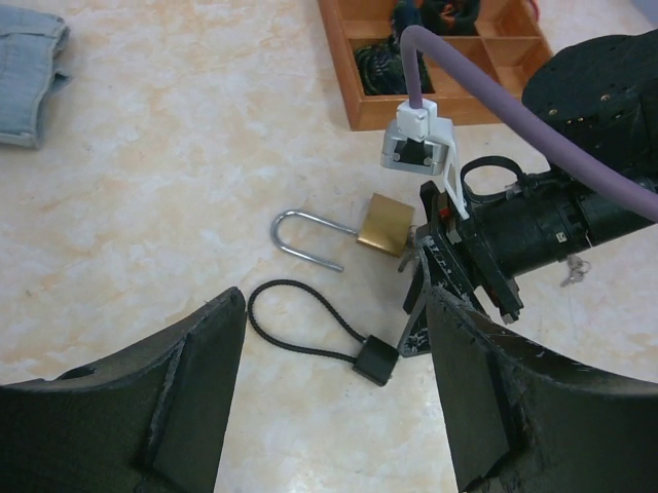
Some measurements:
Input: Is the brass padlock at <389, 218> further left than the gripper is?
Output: no
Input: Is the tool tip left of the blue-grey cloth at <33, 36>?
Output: no
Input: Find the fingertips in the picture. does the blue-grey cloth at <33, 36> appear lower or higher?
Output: higher
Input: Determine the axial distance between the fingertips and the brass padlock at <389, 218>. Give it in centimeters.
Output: 19.5 centimeters
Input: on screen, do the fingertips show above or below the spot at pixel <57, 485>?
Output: above
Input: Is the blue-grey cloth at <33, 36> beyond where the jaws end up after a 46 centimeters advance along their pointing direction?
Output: no
